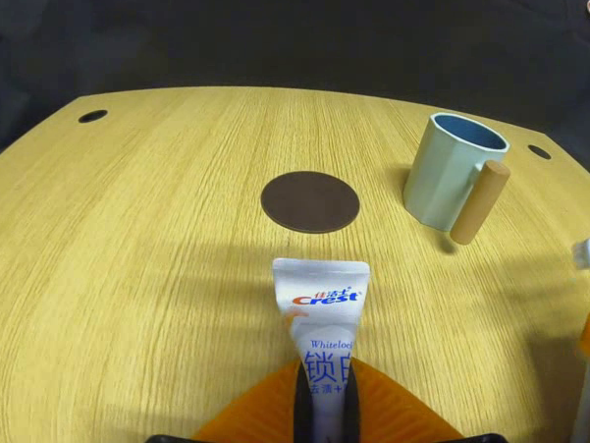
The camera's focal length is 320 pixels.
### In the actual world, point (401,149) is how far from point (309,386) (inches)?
14.7

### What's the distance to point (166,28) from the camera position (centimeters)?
43.0

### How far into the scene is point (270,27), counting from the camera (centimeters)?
44.9

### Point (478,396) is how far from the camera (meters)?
0.152

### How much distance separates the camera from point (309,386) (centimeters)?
10.2

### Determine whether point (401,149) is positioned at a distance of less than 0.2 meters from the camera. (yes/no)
no

